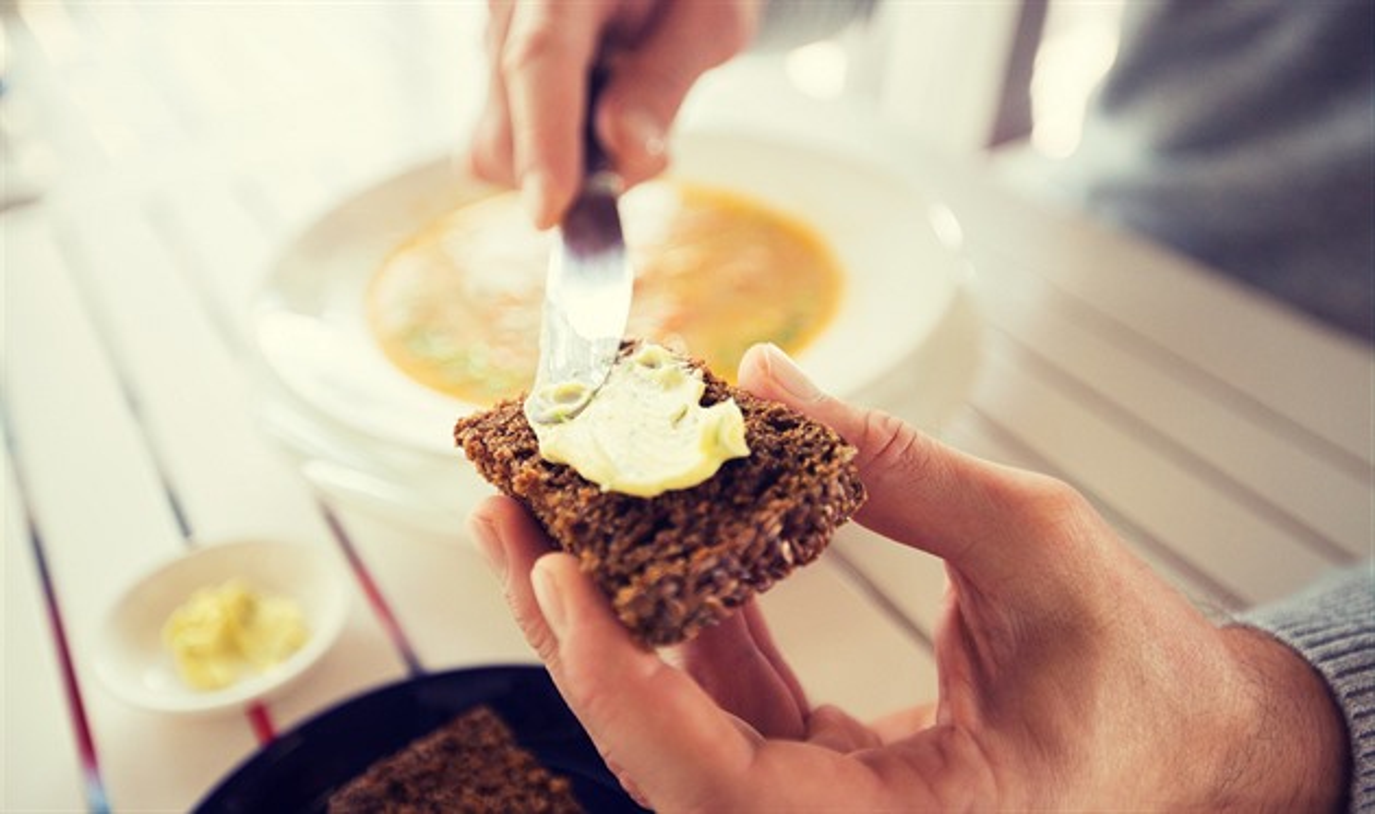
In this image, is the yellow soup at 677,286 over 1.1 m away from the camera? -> Nope
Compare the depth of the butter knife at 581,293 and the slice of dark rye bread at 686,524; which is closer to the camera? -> The slice of dark rye bread
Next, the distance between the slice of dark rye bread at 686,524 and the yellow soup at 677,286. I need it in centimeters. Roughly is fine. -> 25 cm
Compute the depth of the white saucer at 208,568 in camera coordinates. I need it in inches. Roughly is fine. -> 15 in
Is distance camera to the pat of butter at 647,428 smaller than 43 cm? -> Yep
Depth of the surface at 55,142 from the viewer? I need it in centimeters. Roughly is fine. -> 65 cm
